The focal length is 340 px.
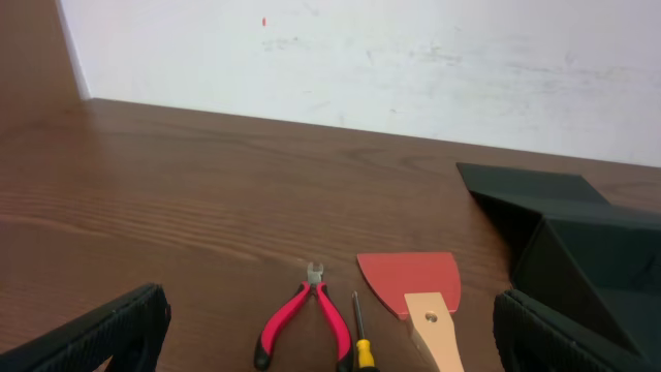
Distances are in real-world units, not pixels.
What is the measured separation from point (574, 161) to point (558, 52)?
0.619 ft

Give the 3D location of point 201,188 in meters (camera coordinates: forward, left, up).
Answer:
(0.431, 0.170, -0.002)

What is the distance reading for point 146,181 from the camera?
0.437 meters

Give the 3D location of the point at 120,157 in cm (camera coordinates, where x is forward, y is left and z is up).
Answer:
(48.4, 31.1, 4.3)

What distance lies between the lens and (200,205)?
1.317 feet

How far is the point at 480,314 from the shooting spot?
11.65 inches

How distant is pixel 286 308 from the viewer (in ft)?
0.907

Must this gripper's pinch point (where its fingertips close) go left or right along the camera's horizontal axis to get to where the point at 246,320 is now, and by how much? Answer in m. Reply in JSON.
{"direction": "left", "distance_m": 0.071}

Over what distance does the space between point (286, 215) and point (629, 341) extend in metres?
0.310

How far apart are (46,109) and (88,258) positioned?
45.8 centimetres

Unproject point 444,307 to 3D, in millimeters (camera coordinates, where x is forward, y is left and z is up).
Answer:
(281, -93, -101)

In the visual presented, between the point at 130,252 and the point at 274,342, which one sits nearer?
the point at 274,342

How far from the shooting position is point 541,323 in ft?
0.245

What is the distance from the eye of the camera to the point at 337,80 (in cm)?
58.0

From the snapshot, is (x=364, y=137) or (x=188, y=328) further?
(x=364, y=137)

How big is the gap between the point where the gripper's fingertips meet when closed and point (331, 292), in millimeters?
219

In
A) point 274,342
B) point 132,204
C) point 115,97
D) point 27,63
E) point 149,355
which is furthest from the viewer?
point 115,97

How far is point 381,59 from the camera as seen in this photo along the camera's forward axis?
1.801 feet

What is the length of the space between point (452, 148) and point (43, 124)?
699 millimetres

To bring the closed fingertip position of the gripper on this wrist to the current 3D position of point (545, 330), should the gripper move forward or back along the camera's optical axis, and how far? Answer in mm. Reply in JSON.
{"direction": "back", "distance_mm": 22}

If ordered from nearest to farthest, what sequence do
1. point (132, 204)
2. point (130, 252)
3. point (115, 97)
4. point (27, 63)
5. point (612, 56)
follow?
point (130, 252)
point (132, 204)
point (612, 56)
point (27, 63)
point (115, 97)

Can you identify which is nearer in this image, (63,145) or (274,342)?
(274,342)

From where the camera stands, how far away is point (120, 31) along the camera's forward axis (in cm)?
61.2

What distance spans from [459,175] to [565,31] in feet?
0.853

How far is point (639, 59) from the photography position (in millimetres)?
493

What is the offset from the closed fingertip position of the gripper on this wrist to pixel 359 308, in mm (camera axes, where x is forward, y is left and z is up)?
(196, -24, -72)

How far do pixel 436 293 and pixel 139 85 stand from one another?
66.4 centimetres
